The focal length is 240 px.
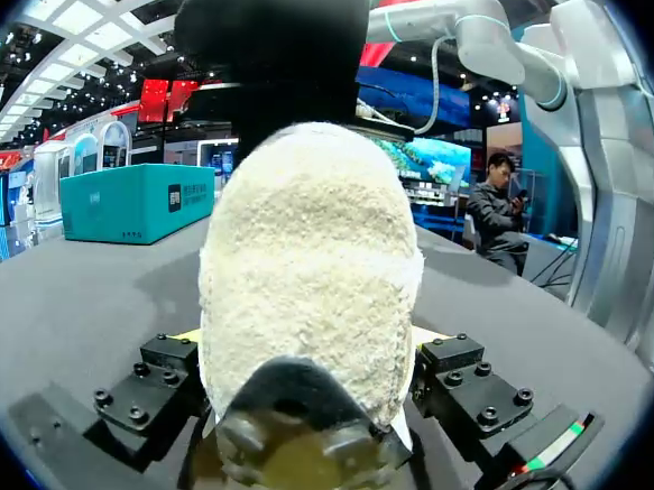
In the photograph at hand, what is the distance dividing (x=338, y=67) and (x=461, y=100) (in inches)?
140.04

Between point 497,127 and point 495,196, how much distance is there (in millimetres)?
3325

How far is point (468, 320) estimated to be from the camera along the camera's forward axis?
18.4 centimetres

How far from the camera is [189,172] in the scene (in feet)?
1.493

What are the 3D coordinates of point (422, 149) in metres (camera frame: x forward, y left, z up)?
(2.343, -1.065, 1.055)

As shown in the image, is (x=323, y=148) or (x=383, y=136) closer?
(x=323, y=148)

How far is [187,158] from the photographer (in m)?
4.111

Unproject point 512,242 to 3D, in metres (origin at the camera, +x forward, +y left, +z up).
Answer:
(1.061, -1.064, 0.007)

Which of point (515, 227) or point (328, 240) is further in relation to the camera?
point (515, 227)

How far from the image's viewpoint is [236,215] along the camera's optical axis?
0.196 ft

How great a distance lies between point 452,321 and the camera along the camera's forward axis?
0.607 ft

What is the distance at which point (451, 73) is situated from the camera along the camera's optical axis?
2625 millimetres

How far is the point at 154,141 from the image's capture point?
147.91 inches

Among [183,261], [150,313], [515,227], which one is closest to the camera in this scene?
[150,313]

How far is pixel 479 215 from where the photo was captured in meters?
1.248

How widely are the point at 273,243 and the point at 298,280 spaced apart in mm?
11

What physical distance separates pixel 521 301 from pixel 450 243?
0.892ft

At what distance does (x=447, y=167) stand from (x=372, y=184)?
282.2 cm

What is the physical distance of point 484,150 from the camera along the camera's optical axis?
11.483ft

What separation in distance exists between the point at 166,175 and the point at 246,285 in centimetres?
43.9

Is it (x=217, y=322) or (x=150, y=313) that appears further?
(x=150, y=313)

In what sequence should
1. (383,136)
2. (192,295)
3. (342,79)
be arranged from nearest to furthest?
1. (342,79)
2. (383,136)
3. (192,295)

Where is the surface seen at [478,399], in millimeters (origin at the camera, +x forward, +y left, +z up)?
(45, -42, -43)
